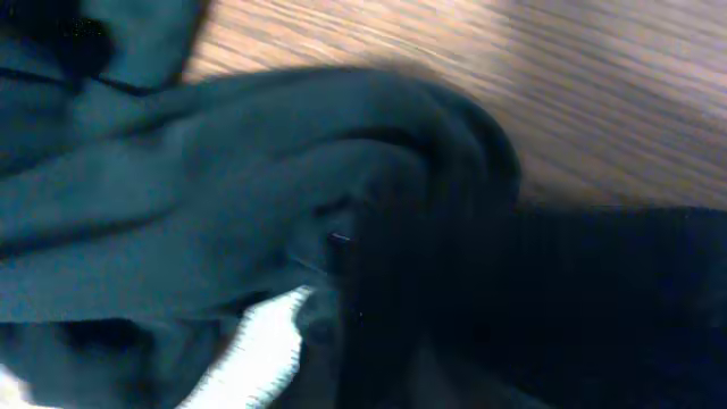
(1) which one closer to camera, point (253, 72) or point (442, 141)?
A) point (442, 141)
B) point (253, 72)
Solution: A
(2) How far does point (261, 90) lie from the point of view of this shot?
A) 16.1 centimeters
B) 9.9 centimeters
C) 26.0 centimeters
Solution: A
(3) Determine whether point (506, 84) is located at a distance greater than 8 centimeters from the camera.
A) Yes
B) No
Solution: A
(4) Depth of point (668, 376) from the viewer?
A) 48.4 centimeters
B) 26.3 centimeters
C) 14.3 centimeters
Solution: C
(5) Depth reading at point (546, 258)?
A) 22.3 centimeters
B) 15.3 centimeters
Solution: B
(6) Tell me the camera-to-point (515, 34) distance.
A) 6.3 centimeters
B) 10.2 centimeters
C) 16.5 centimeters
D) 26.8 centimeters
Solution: C
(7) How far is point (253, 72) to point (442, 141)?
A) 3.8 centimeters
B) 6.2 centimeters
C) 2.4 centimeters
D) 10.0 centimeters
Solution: D
